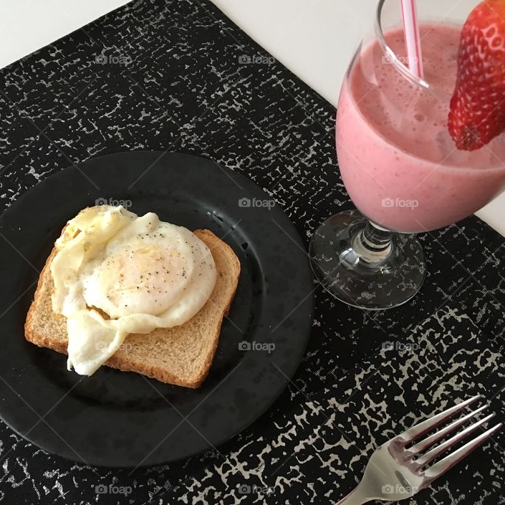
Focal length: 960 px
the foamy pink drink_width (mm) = 91
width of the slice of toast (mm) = 101
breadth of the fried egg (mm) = 81
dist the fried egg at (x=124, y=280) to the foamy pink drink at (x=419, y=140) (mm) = 165
